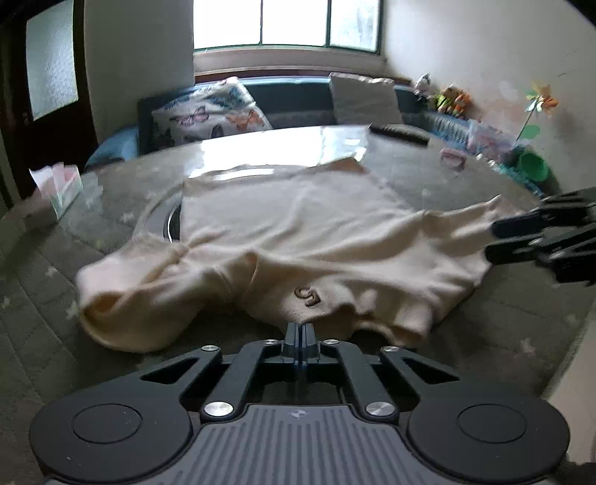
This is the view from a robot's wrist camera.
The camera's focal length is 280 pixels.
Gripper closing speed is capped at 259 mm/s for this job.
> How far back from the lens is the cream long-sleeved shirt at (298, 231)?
About 305 mm.
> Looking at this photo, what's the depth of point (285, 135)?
About 593 mm.
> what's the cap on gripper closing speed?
It's capped at 259 mm/s.
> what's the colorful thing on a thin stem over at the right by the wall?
It looks like a toy pinwheel.
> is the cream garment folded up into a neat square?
No, it's spread out loosely with its sleeves out to the sides.
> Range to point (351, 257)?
About 261 mm.
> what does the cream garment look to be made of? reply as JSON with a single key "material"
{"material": "fabric"}
